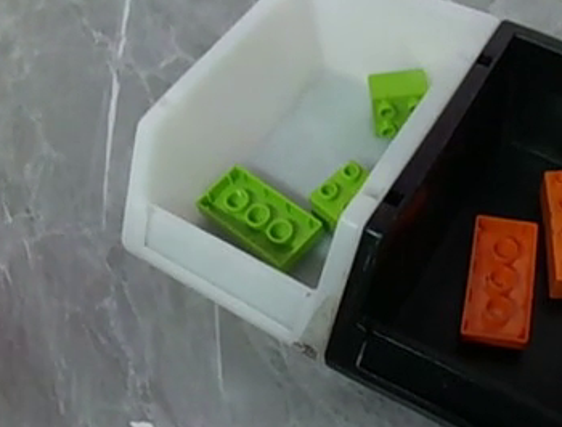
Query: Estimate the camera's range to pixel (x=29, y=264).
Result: Pixel (x=29, y=264) sits about 37.6 centimetres away.
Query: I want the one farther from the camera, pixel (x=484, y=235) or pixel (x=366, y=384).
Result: Pixel (x=484, y=235), I'd say.
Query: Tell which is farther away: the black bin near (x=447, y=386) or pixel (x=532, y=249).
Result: Probably pixel (x=532, y=249).
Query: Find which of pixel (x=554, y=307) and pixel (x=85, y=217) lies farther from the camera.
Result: Looks like pixel (x=85, y=217).
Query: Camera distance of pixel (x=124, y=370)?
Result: Looks like 32.9 centimetres.
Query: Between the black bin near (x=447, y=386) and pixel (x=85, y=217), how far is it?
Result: approx 23.4 centimetres
